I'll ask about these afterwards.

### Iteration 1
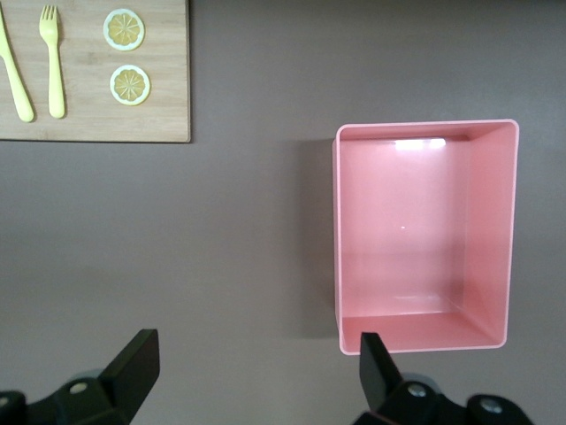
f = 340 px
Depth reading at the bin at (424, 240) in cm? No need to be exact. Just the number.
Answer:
56
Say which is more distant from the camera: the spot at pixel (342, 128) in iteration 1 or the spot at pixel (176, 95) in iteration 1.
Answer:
spot at pixel (176, 95) in iteration 1

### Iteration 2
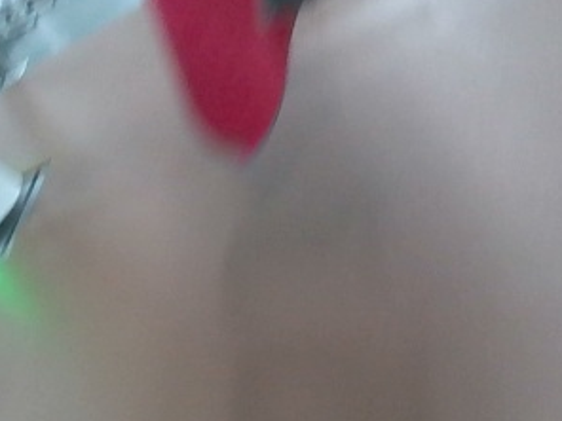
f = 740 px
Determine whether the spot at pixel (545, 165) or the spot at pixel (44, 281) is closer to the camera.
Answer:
spot at pixel (545, 165)
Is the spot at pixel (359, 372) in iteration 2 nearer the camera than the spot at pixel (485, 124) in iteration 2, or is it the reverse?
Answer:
spot at pixel (359, 372) in iteration 2
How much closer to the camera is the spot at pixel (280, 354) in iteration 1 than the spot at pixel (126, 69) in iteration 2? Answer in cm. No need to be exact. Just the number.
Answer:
56

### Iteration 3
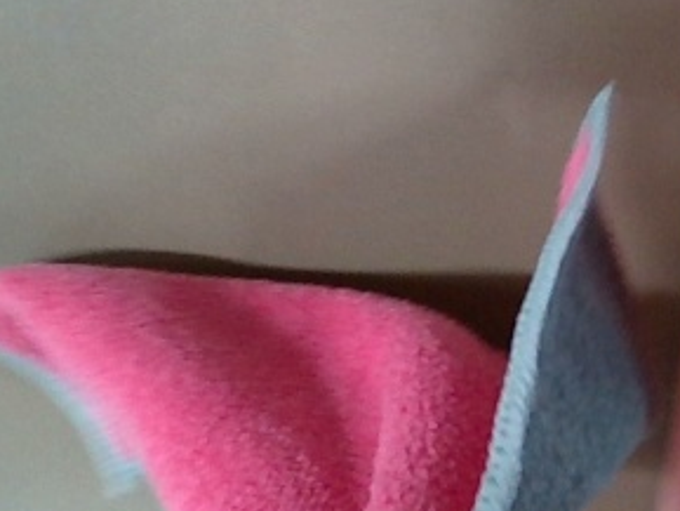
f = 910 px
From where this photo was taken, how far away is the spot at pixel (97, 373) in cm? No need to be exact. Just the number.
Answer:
23
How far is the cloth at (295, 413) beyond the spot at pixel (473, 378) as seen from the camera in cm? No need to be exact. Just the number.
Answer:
3
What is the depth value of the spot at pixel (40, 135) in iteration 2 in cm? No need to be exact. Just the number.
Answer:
110

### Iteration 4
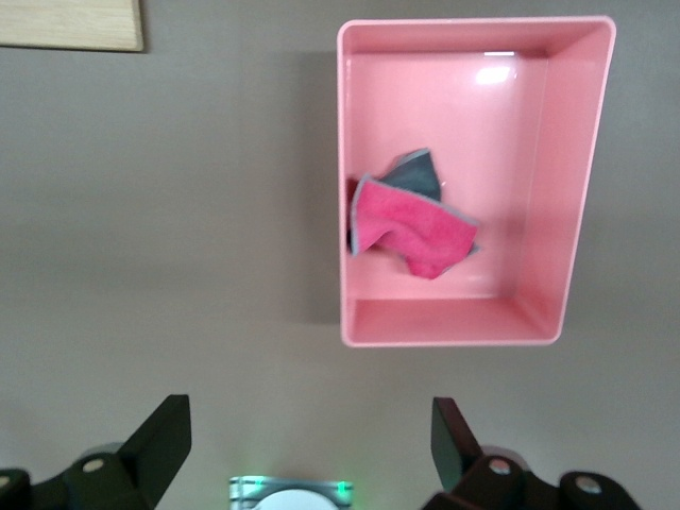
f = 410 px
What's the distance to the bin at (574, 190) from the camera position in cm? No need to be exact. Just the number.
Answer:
41
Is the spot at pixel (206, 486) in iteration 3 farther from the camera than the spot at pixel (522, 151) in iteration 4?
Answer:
No.
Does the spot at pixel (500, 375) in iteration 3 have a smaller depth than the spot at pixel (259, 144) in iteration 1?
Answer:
Yes.
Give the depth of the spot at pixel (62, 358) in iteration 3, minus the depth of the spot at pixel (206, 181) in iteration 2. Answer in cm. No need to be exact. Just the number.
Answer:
-47
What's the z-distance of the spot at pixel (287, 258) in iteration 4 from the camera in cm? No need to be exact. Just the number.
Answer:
53
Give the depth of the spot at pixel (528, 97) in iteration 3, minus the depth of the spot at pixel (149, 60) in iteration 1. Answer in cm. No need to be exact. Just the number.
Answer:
-28
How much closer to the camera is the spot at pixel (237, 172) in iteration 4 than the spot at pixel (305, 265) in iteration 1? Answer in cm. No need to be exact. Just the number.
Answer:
8
